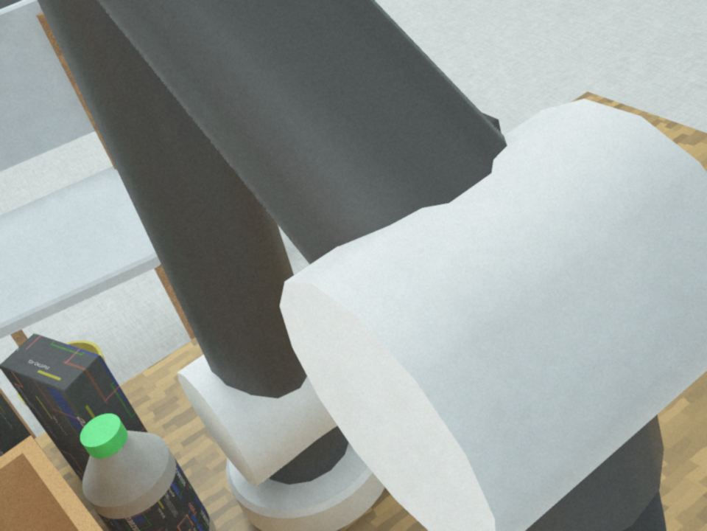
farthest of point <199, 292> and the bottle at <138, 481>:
bottle at <138, 481>
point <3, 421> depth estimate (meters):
0.698
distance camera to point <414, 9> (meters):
3.334
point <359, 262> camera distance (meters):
0.251
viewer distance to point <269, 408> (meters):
0.621
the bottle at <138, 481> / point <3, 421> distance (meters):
0.142
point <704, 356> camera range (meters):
0.270
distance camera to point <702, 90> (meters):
2.403
